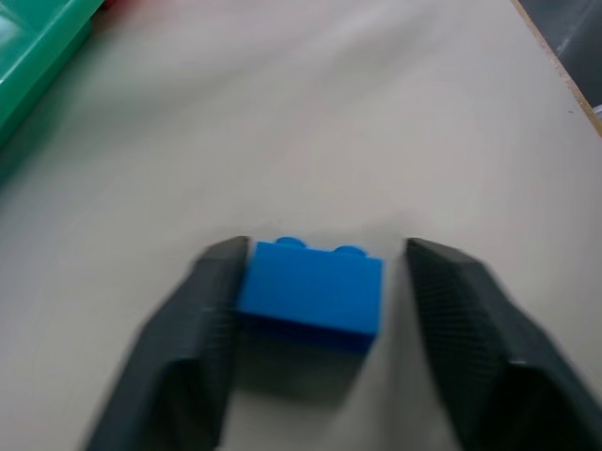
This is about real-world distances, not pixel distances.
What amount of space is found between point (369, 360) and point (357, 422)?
0.046ft

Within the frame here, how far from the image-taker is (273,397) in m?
0.087

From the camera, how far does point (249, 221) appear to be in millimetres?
111

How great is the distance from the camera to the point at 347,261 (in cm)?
8.6

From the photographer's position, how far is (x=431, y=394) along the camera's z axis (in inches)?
3.35

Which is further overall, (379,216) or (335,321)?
(379,216)

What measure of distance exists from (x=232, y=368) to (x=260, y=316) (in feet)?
0.043

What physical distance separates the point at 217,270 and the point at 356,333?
0.104 ft

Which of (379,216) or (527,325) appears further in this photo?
(379,216)

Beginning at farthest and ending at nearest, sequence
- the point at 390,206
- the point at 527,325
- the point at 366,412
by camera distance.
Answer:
the point at 390,206 → the point at 366,412 → the point at 527,325

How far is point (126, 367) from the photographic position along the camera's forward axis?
62 millimetres

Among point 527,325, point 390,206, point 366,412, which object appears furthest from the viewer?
point 390,206

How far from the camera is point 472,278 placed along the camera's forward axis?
7.4cm

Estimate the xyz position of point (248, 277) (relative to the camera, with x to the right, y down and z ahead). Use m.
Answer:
(-0.012, 0.012, 0.086)

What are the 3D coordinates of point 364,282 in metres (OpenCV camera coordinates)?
(0.014, 0.012, 0.082)

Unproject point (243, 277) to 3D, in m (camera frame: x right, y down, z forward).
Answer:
(-0.014, 0.012, 0.088)

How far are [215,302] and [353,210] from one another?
5.6cm

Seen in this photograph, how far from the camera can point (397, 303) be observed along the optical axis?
9.7 centimetres

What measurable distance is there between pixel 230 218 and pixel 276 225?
0.014 m

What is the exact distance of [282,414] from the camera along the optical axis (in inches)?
3.35

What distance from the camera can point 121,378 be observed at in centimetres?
6.1
